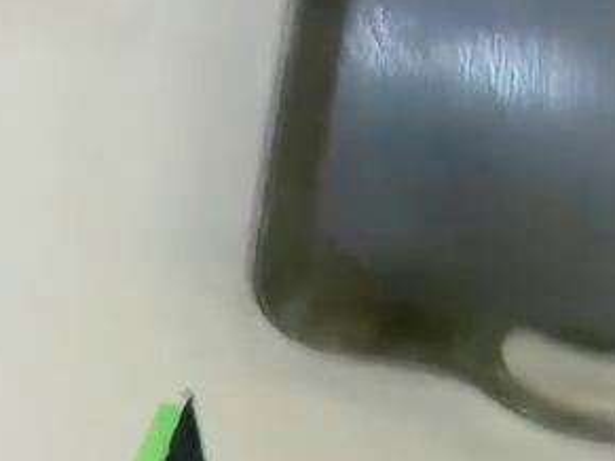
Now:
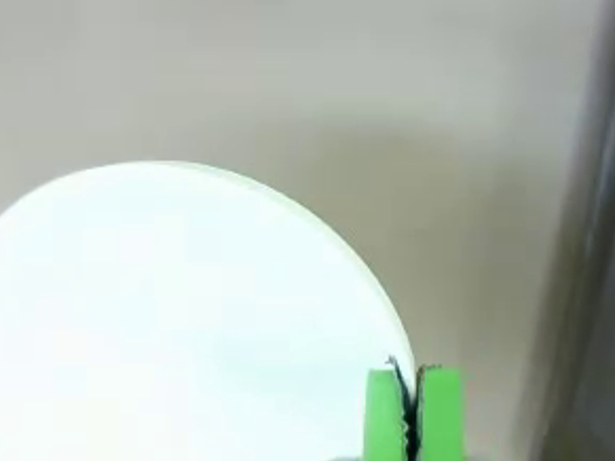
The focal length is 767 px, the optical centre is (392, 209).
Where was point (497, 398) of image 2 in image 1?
[226, 205]
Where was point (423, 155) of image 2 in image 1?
out of view
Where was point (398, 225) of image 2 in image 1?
[116, 7]
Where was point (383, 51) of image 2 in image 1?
out of view
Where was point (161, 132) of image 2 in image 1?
out of view
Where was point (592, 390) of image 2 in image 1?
[333, 196]
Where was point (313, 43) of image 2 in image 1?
out of view
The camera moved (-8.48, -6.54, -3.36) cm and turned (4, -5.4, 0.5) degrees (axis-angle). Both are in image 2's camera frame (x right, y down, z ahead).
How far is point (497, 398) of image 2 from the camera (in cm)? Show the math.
Match in image 1: (226, 205)
Lens distortion: small
Without the rotation = (226, 205) rotated by (-4, 5.4, -0.5) degrees = (300, 259)
Parallax in x = 300 - 497 = -197 px
Pixels from centre = 300 - 392 = -92 px
Depth = (focal length * move right - pixels from centre * move ahead) / parallax = (767 * (-8.48) - (-92) * (-3.36)) / (-197) = (-6504.16 - 309.12) / (-197) = -6813.28 / (-197) = 34.6 cm
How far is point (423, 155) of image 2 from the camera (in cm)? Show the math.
Match in image 1: out of view, so can't triangulate
Estimated depth ~ 32.4 cm
